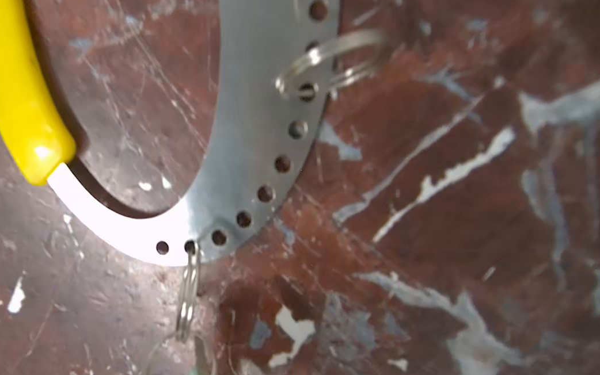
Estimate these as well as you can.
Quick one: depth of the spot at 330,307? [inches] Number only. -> 4
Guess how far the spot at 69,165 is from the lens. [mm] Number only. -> 96
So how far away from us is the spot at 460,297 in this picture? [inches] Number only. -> 4
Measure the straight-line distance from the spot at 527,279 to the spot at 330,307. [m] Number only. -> 0.04
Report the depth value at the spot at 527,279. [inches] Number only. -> 4
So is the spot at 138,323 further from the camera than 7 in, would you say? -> no
